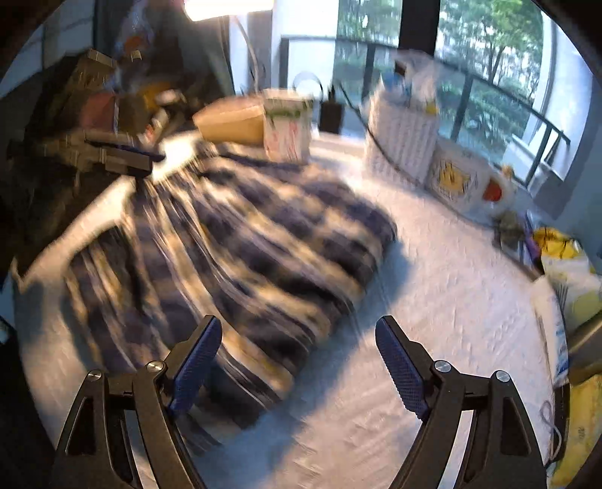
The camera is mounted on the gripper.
the point at [262, 406] depth estimate ... 0.108 m
deeper object, the point at [305, 285] vs the point at [191, 168] ... the point at [191, 168]
farther of the point at [335, 170] and the point at [445, 196] ... the point at [335, 170]
